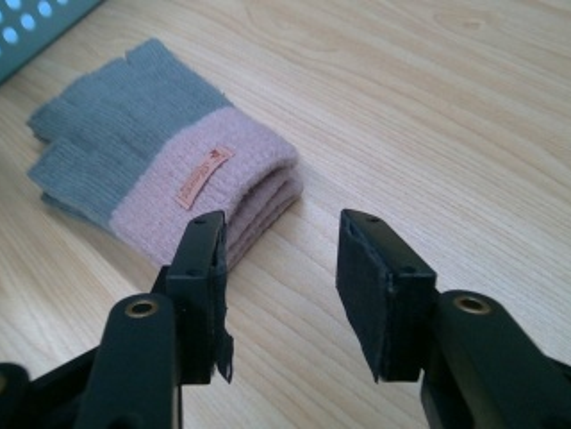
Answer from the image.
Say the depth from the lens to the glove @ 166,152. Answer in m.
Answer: 0.177
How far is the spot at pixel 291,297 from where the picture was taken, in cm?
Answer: 18.0
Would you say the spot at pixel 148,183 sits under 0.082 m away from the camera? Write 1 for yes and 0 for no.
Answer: 0
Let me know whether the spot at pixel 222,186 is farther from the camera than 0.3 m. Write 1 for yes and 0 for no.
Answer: 0
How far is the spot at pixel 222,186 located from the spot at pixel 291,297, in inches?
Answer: 2.4
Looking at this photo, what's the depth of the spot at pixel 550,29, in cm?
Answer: 24.7
